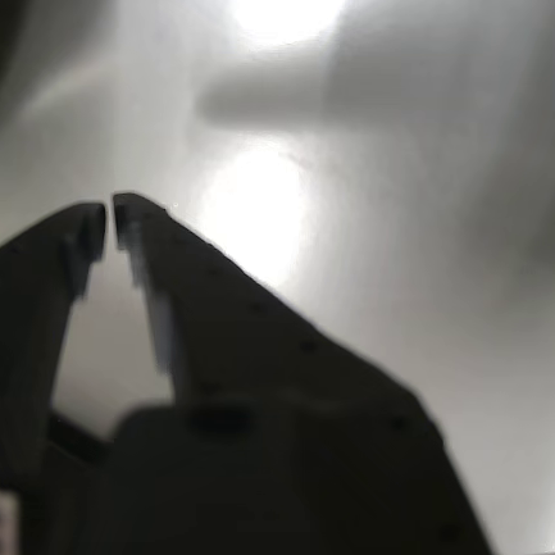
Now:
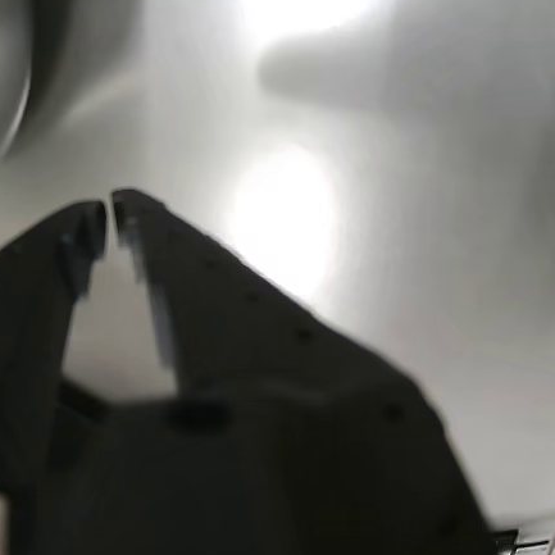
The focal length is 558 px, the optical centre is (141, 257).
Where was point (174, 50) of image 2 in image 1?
[150, 38]
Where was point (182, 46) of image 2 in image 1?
[160, 34]
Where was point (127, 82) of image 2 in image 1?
[93, 73]
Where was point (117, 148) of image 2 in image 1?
[79, 148]
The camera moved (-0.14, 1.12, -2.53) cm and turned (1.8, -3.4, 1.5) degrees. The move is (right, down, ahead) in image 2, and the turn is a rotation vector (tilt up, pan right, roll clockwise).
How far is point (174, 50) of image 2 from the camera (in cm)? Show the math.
Match in image 1: (150, 38)
Lens distortion: too large to triangulate
Estimated depth ≈ 16.2 cm
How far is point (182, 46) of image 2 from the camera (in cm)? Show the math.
Match in image 1: (160, 34)
Lens distortion: too large to triangulate
Estimated depth ≈ 16.0 cm
